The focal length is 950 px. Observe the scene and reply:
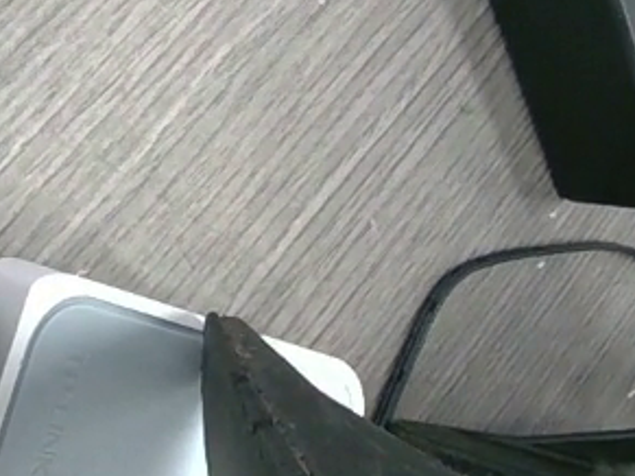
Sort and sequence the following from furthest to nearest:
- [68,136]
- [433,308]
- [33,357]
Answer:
[433,308] → [68,136] → [33,357]

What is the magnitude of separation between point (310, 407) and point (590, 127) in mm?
132

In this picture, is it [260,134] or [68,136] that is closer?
[68,136]

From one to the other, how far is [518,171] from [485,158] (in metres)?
0.01

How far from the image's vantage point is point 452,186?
214mm

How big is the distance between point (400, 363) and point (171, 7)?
9.0cm

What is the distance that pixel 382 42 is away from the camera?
198 mm

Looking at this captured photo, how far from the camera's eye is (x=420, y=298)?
21.2 centimetres

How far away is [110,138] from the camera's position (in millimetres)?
162

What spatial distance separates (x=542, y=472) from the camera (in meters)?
0.19

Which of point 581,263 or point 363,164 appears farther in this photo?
point 581,263

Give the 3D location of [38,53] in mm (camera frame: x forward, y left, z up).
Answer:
(152, 46, 31)

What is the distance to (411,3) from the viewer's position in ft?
0.66

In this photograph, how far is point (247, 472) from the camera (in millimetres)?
97

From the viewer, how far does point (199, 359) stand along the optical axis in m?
0.15

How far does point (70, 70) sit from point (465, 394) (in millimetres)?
118

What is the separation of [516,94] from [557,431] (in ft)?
0.27

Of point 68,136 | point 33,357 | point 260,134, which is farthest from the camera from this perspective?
point 260,134

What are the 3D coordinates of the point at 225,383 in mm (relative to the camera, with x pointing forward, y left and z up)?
(115, 11, -18)

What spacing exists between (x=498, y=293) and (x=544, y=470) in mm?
46

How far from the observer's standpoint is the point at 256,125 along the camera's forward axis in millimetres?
181

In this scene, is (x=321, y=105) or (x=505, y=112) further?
(x=505, y=112)

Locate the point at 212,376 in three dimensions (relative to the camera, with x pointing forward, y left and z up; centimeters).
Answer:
(12.7, 1.4, -1.9)
